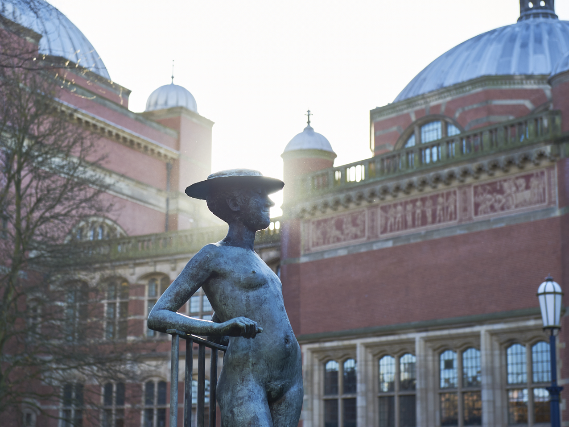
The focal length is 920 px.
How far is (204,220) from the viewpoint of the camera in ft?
128

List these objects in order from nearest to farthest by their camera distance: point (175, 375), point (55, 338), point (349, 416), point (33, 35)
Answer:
1. point (175, 375)
2. point (33, 35)
3. point (55, 338)
4. point (349, 416)

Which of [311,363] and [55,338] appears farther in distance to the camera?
[311,363]

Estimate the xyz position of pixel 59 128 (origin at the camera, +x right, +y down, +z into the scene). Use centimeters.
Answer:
(-564, -213, 2313)

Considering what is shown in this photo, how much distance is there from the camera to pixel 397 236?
23.8m

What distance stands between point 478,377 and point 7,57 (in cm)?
1606

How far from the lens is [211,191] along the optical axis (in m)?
4.92

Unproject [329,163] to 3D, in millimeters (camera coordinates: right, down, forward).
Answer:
(1364, -1492, 27844)

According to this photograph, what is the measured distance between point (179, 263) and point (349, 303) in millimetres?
7464

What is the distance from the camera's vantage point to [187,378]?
444 cm

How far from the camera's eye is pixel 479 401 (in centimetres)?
2169

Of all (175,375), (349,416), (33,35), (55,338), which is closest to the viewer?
(175,375)

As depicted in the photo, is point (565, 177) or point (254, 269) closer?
point (254, 269)

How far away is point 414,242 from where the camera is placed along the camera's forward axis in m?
23.3

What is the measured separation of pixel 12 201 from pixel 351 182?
8.85 metres

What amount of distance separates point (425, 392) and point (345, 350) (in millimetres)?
2713

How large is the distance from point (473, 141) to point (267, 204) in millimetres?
18356

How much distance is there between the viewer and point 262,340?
181 inches

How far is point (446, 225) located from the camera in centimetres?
2276

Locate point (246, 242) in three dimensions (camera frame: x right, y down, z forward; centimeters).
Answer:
(-20, 16, 497)

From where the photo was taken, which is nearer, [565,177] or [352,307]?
[565,177]

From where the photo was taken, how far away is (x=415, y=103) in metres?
31.0

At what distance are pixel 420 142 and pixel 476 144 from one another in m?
8.31
